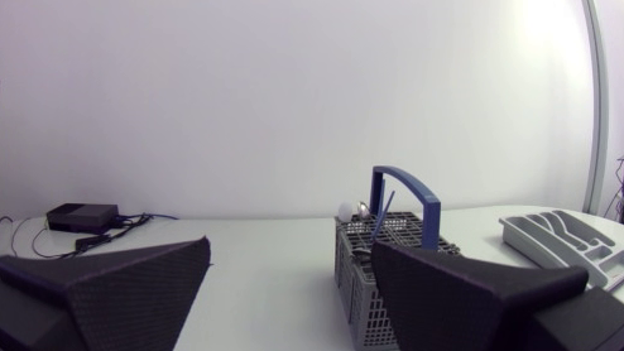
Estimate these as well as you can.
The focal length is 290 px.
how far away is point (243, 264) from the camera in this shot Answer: Roughly 553 mm
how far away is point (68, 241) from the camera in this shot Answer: Roughly 555 mm
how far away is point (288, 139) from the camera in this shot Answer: Roughly 774 mm
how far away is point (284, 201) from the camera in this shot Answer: Roughly 811 mm
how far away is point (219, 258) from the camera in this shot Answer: Roughly 574 mm
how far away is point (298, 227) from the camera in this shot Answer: Roughly 746 mm
